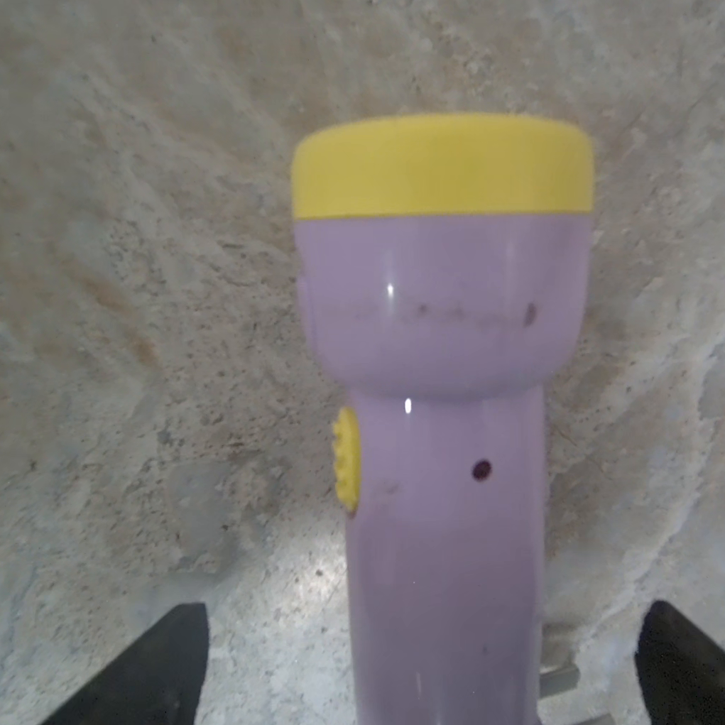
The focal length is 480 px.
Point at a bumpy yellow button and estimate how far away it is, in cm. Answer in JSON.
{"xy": [344, 427], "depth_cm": 7.7}
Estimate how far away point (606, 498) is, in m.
0.114
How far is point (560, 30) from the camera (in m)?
0.096
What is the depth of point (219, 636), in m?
0.115
